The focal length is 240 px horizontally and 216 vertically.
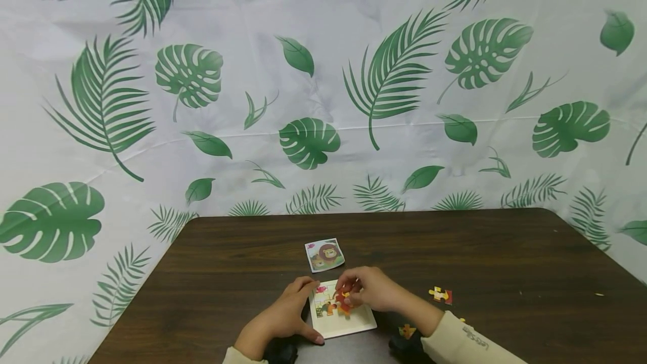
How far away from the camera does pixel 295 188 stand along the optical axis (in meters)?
0.662

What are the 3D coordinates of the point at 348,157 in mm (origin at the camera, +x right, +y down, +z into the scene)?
(71, -70, 612)

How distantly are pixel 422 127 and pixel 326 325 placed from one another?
0.503 meters

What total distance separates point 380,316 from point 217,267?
363mm

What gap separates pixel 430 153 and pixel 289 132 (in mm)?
354

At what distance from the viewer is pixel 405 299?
350 millimetres

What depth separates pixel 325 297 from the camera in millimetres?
472

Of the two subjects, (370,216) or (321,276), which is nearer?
(321,276)

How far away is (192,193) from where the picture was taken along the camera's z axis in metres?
0.657

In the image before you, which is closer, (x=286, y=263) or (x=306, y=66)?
(x=306, y=66)

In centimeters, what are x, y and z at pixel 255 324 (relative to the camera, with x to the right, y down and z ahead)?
(-9.4, 23.0, 35.2)

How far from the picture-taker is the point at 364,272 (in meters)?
0.416

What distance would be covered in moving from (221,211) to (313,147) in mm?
342

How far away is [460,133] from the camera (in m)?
0.575

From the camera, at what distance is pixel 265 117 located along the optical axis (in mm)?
553

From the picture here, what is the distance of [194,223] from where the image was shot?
692mm

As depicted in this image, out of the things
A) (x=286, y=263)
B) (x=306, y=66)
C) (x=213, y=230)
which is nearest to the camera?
(x=306, y=66)

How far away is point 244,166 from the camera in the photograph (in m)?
0.628

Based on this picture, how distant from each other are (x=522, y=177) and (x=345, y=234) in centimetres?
50.0

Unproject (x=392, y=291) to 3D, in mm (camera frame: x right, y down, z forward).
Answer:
(108, 181, 365)

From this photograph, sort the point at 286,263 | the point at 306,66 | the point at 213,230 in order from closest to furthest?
the point at 306,66 → the point at 286,263 → the point at 213,230

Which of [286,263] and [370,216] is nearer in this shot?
[286,263]

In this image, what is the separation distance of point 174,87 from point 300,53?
0.919 ft
